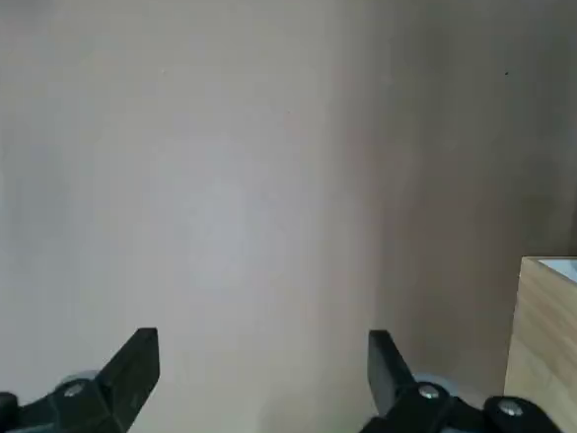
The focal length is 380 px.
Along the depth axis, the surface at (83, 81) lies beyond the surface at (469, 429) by 17.6 inches.
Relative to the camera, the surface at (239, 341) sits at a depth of 24.6 inches.
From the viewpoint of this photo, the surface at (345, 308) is 23.8 inches away.
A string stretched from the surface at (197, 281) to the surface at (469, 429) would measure 21.5 inches.
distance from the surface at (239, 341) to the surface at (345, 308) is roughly 7.2 inches
